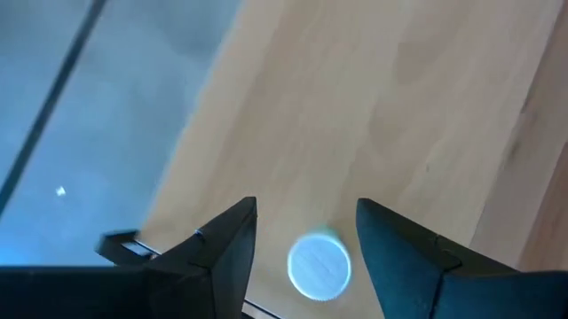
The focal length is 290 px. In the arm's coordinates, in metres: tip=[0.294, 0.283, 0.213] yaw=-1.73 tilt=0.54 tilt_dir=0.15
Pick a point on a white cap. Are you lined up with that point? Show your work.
White cap: at (318, 256)
Going straight down, the gripper lands at: (324, 211)
Gap right in the image ≈ 0.001 m
Gap up in the image ≈ -0.018 m
Image right, in the arm's axes = (cos(yaw), sin(yaw)) = (cos(-1.73), sin(-1.73)) = (-0.159, -0.987)
Image up, in the arm's axes = (-sin(yaw), cos(yaw)) = (0.987, -0.159)
Move = gap right * image right + gap up * image up = 0.001 * (-0.159, -0.987) + (-0.018) * (0.987, -0.159) = (-0.018, 0.002) m
New position = tip + move = (0.294, 0.283) + (-0.018, 0.002) = (0.276, 0.285) m
Length of the move = sqrt((-0.018)^2 + 0.002^2) = 0.018 m
Lined up (within 0.02 m)? 0.018 < 0.02, so yes
